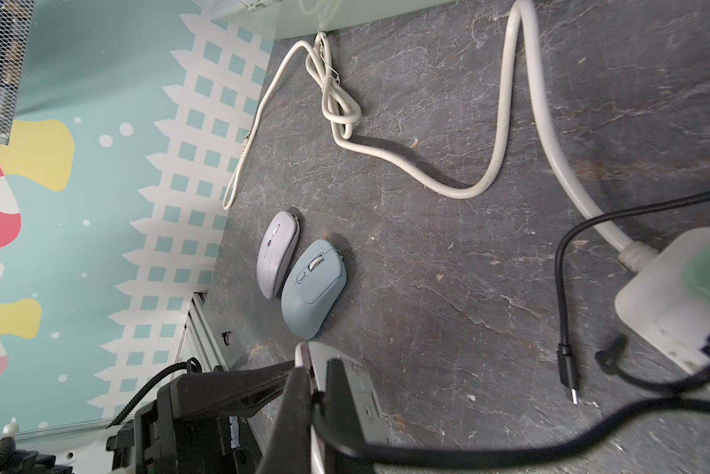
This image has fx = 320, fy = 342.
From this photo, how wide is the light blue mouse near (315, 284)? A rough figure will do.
2 inches.

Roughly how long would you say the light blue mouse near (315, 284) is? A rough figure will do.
4 inches.

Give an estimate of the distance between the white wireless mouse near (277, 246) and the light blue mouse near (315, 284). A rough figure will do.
4 inches.

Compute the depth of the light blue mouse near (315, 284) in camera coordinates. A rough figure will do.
13 inches.

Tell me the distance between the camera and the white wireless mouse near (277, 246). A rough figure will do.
16 inches.

